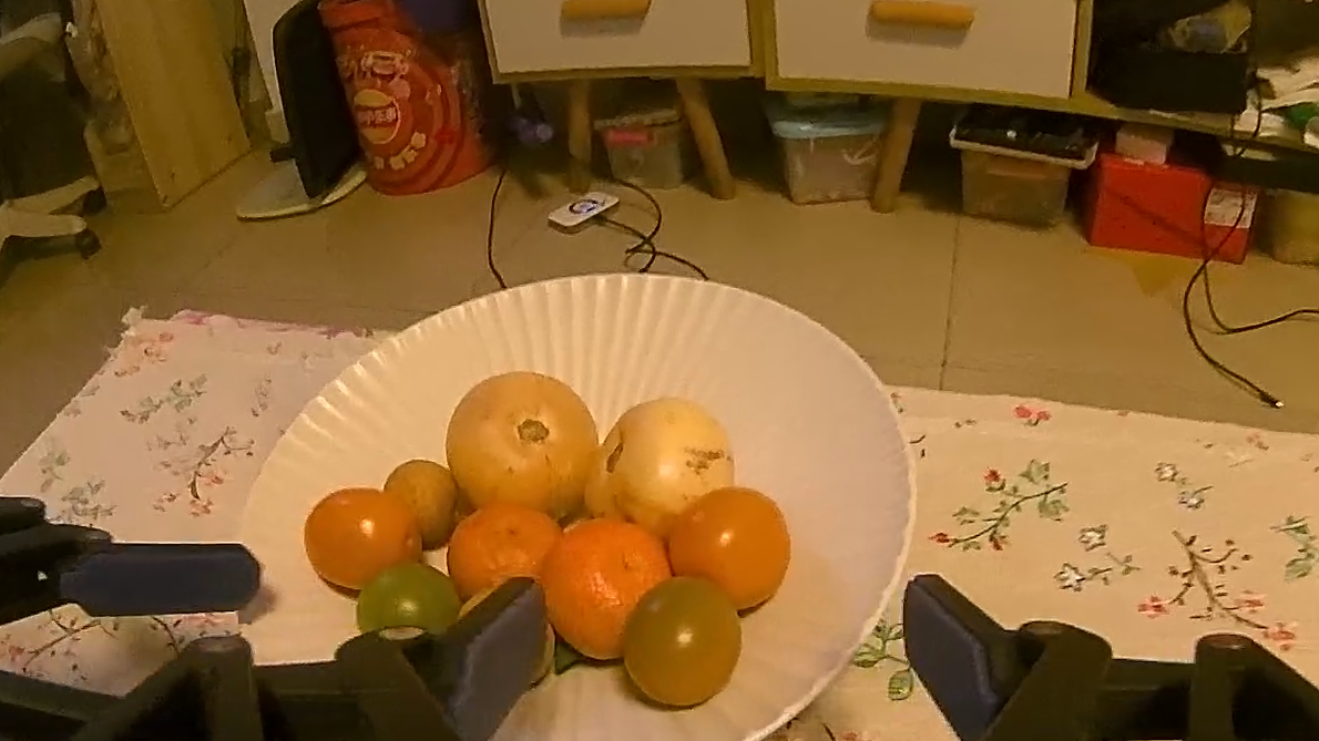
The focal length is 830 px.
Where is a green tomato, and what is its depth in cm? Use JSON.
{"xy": [684, 630], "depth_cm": 18.8}
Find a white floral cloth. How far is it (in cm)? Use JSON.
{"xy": [1152, 511], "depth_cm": 25.6}
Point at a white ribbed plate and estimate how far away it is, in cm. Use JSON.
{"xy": [807, 415], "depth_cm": 26.8}
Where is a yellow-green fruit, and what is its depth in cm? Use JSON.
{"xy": [426, 486], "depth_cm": 24.5}
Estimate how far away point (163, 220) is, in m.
1.387
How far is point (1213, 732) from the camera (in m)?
0.063
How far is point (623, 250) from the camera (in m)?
1.052
